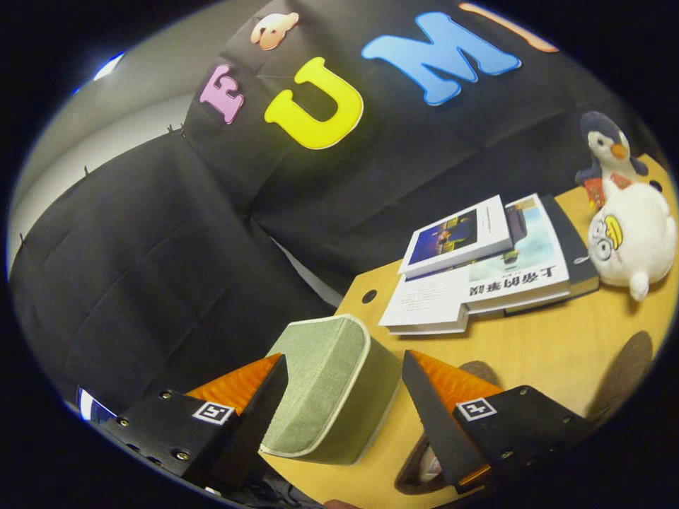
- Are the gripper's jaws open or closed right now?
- Open
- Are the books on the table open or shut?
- They are shut
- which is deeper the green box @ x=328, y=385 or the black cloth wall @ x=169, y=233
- The black cloth wall.
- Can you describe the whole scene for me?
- A gripper with black and orange fingers reaches toward a green fabric-covered box on a light wooden table. Nearby are some stacked books and two plush toys, one a penguin and the other a round white character with a yellow beak. Behind them hangs black cloth decorated with large colourful letters.
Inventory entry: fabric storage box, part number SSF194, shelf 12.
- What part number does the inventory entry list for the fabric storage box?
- The part number listed is SSF194.
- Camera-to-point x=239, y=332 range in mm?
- 843 mm.
